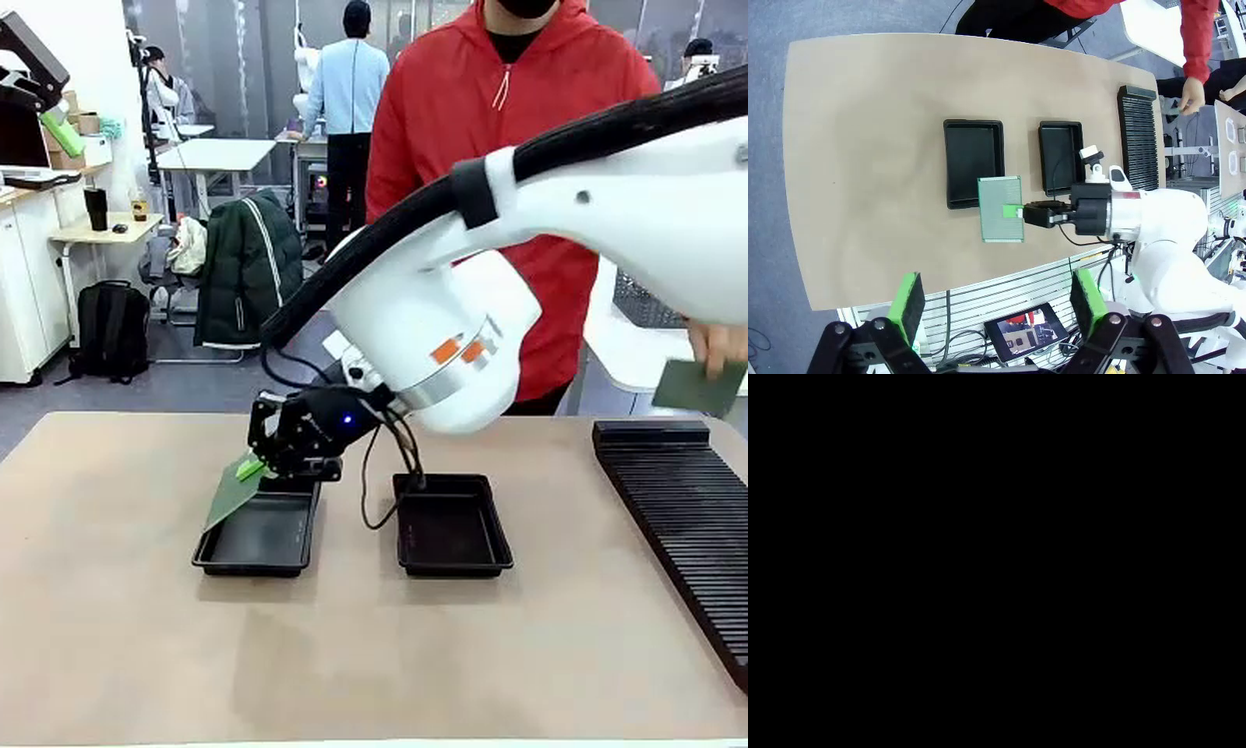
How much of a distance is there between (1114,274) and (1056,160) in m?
0.539

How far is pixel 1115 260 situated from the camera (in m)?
1.027

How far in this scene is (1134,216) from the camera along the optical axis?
0.394m

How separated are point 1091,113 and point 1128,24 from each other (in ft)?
1.556

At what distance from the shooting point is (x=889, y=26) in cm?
128.1

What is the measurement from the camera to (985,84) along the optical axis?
2.081 feet

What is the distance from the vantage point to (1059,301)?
942mm

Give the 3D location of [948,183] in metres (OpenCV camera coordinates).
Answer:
(-0.102, -0.015, 0.580)

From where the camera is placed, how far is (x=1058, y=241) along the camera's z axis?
750 mm

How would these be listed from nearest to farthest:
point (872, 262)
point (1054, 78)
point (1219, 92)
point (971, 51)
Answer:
point (872, 262) → point (971, 51) → point (1054, 78) → point (1219, 92)

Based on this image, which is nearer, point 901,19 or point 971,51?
point 971,51

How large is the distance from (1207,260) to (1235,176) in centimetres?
63.0

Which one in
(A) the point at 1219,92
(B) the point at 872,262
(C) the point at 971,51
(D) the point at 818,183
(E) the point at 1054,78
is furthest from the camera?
(A) the point at 1219,92

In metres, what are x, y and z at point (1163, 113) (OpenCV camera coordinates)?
(1.564, -0.726, 2.244)

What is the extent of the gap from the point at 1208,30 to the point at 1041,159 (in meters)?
0.622

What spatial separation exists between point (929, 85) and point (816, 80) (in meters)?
0.252

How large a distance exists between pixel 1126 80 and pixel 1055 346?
101.0 centimetres

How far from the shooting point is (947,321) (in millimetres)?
722

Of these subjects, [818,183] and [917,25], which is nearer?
[818,183]

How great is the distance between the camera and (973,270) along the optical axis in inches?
25.57

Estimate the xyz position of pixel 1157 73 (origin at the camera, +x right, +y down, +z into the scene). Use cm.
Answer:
(162.2, -118.4, 234.1)

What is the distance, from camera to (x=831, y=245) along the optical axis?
0.510 metres
